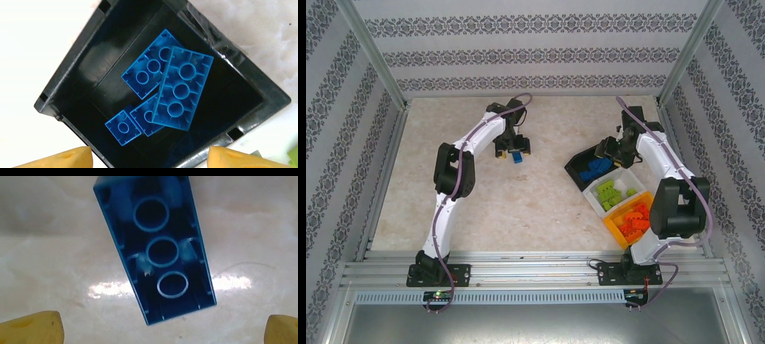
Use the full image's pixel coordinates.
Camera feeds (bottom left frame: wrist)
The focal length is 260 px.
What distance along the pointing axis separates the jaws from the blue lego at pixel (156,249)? Around 2.2 centimetres forward.
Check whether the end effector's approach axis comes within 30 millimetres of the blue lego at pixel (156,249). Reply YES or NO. YES.
